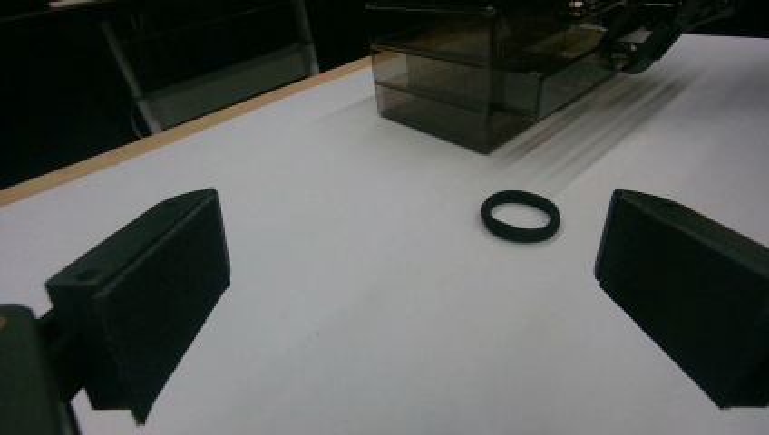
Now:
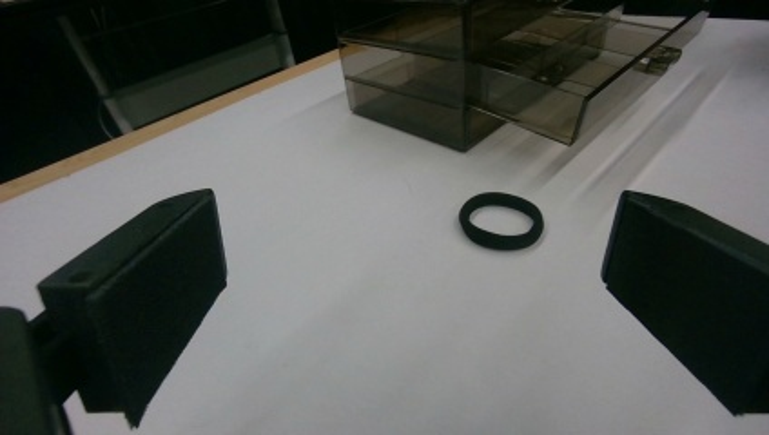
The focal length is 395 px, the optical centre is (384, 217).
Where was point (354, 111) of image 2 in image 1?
[382, 114]
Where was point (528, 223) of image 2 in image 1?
[546, 219]
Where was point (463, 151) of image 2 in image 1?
[486, 153]
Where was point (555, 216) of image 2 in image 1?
[571, 213]
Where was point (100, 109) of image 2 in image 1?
[133, 110]
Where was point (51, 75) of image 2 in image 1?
[91, 76]
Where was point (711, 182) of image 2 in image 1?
[725, 187]
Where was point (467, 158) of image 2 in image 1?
[489, 159]
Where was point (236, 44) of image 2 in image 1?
[264, 51]
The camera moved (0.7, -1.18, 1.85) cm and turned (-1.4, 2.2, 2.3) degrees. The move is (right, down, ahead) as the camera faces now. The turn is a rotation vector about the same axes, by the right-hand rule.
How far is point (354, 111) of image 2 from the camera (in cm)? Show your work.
Same point in image 1: (382, 114)
Lens distortion: small
Corrected for the turn = (382, 114) rotated by (1.4, -2.2, -2.3) degrees = (362, 104)
Shift in x = 362 - 354 = 8 px, too small to triangulate
Estimated depth ~ 36.9 cm
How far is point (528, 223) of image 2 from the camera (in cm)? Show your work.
Same point in image 1: (546, 219)
Lens distortion: small
Corrected for the turn = (546, 219) rotated by (1.4, -2.2, -2.3) degrees = (528, 203)
Shift in y = 203 - 223 = -20 px
Pixels from centre = 203 - 217 = -14 px
Depth = (focal length * move down - pixels from centre * move ahead) / shift = (395 * (-1.18) - (-14) * 1.85) / (-20) = (-466.1 - (-25.9)) / (-20) = -440.2 / (-20) = 22.0 cm
